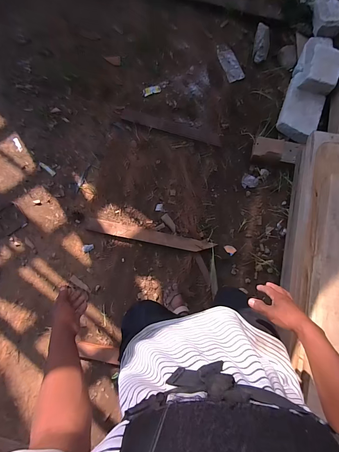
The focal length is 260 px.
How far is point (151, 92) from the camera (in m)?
1.569
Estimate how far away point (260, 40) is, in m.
1.515
